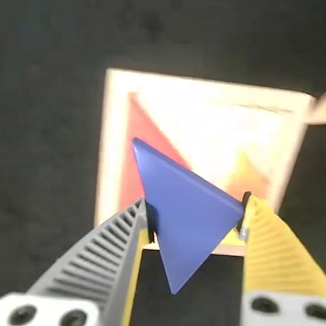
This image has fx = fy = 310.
What's farther from the viewpoint: the purple triangle at (x=185, y=217) or the tray at (x=104, y=150)? Answer in a sentence. The tray is more distant.
What's farther from the viewpoint: pixel (x=161, y=307) or pixel (x=70, y=116)? Answer in a sentence. Pixel (x=161, y=307) is more distant.
What's farther from the viewpoint: pixel (x=75, y=185) or pixel (x=58, y=303)? Answer in a sentence. Pixel (x=75, y=185) is more distant.
What's farther from the viewpoint: pixel (x=148, y=306) or pixel (x=320, y=162)? Answer in a sentence. Pixel (x=148, y=306) is more distant.
